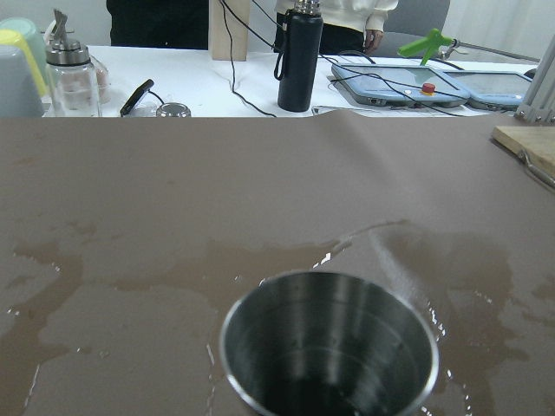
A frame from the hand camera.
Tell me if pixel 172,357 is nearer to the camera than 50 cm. yes
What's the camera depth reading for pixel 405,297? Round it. 32 cm
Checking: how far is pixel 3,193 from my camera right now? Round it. 36 cm
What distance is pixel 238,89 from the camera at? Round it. 92 cm
